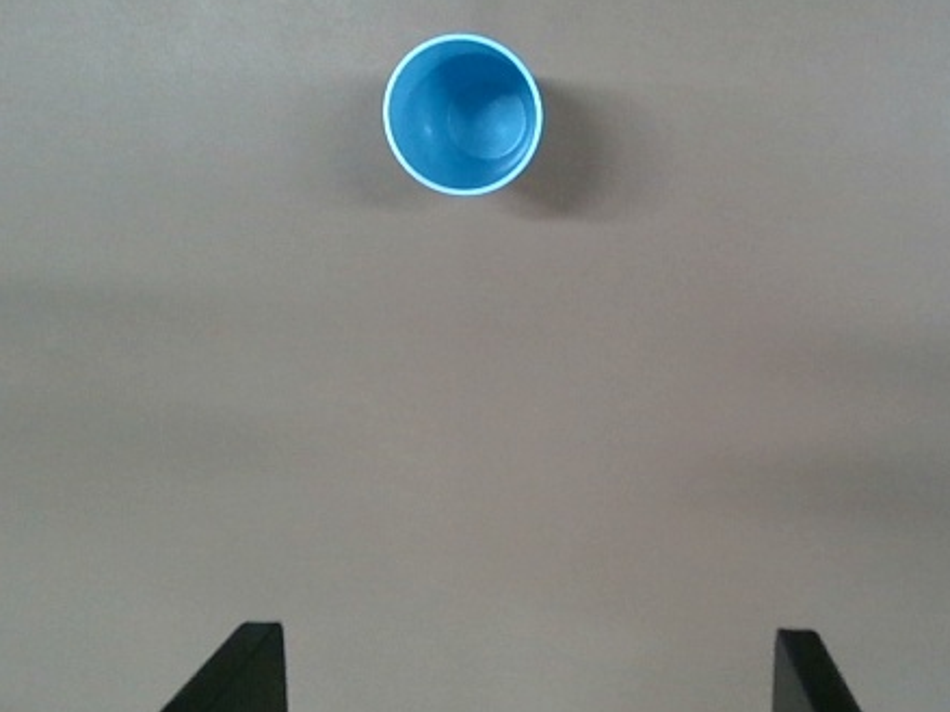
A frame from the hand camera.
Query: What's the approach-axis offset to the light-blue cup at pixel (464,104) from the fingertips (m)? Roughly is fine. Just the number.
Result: 0.37
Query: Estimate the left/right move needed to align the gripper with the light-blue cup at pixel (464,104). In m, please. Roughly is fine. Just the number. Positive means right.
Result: -0.06
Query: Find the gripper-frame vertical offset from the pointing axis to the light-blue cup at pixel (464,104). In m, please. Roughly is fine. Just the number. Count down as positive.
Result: -0.16
